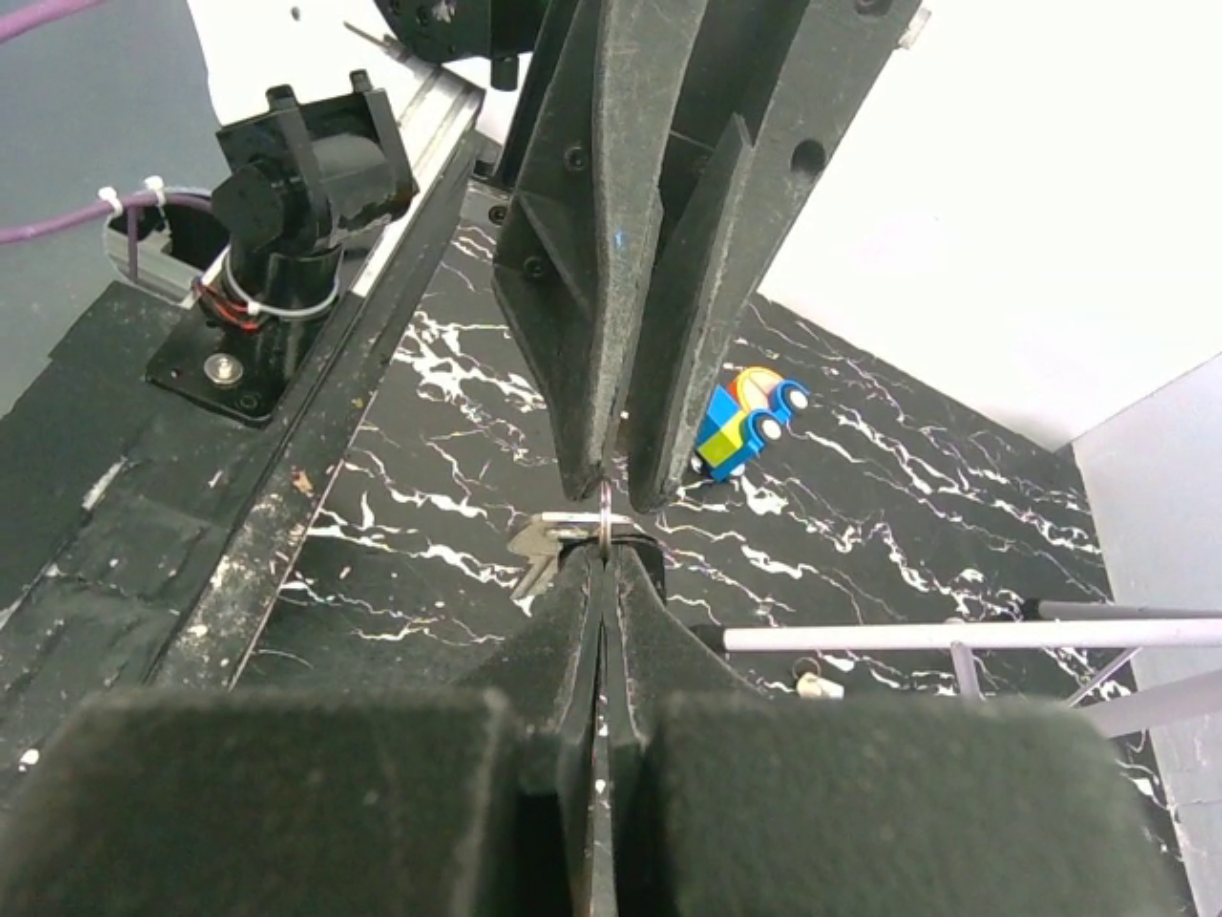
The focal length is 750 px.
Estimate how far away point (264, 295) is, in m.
0.440
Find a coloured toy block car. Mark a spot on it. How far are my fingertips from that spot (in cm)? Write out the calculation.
Where the fingertips would meet: at (604, 565), depth: about 14.9 cm
Coloured toy block car: at (749, 423), depth: about 53.1 cm
Forward = object depth - fingertip depth = 53.1 - 14.9 = 38.2 cm
Right of the fingertips: about 9.9 cm
Down from the fingertips: about -5.0 cm
Straight-line distance = sqrt(forward^2 + right^2 + down^2) = sqrt(38.2^2 + 9.9^2 + (-5.0)^2) = 39.8 cm
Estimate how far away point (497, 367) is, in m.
0.527
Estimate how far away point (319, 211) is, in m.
0.368
